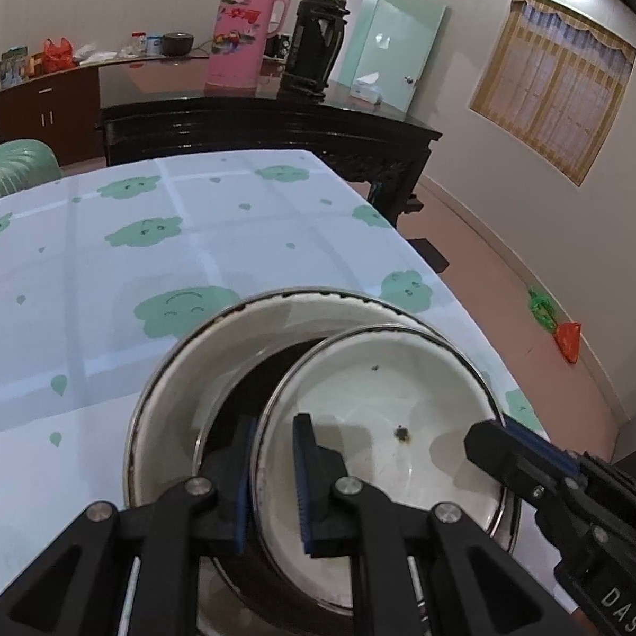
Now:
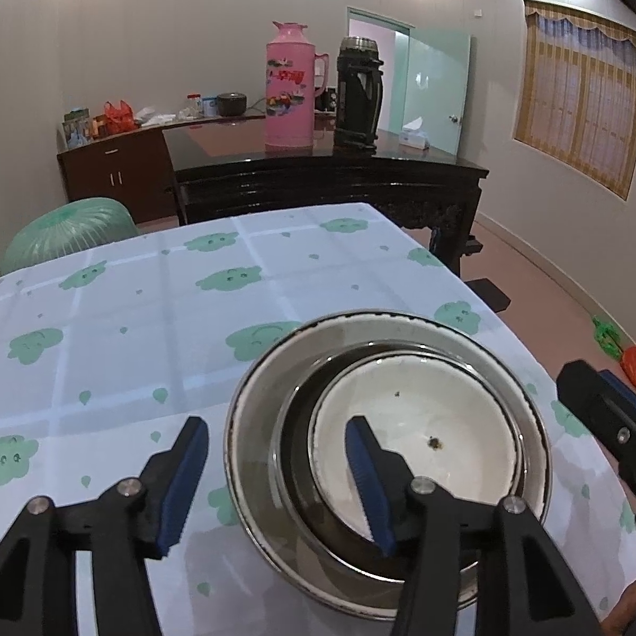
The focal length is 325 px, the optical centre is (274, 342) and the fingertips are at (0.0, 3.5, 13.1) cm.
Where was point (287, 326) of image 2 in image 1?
[209, 294]
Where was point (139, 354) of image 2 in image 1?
[36, 330]
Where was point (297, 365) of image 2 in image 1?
[226, 351]
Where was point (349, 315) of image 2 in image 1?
[289, 294]
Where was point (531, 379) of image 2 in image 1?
[484, 365]
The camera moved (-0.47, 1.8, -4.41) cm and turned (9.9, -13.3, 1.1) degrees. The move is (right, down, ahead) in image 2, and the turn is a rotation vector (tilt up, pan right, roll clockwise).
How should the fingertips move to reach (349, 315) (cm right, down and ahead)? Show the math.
Same point in image 1: (289, 294)
Lens distortion: small
With the camera's turn undone = (289, 294) rotated by (-9.9, 13.3, -1.1) degrees = (366, 349)
Shift in y = 349 − 315 = 34 px
Pixels from centre = 349 − 342 = 7 px
Depth = (focal length × move down − pixels from centre × move ahead) / shift = (325 × 1.8 − 7 × (-4.41)) / 34 = (585 − (-30.87)) / 34 = 615.87 / 34 = 18.1 cm
Right of the camera ≈ 4.3 cm
Down from the camera ≈ -1.6 cm
From the fingertips = (right, down, depth) − fingertips = (4.3, -1.6, 18.1) − (0.0, 3.5, 13.1) = (4.3, -5.1, 5.0) cm
Would the fingertips close on that exact spot? no
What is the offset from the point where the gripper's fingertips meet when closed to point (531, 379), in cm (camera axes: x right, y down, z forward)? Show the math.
Same point in image 1: (484, 365)
Lens distortion: too large to triangulate
Depth ≈ 21.8 cm
Right of the camera ≈ 22.6 cm
Down from the camera ≈ 3.2 cm
From the fingertips = (right, down, depth) − fingertips = (22.6, 3.2, 21.8) − (0.0, 3.5, 13.1) = (22.6, -0.3, 8.7) cm
Would the fingertips close on that exact spot? no
